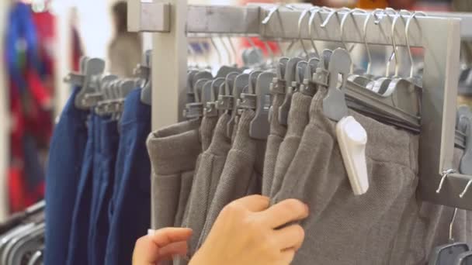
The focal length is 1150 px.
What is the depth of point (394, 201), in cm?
106.2
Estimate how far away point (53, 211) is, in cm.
138.1
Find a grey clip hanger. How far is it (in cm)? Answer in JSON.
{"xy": [335, 87], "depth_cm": 100.5}
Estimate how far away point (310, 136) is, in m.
0.978
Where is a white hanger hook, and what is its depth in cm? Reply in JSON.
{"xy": [408, 38], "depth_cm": 109.8}
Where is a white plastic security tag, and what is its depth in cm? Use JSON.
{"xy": [354, 153], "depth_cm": 98.7}
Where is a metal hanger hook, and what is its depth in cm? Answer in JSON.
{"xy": [394, 39], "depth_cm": 111.3}
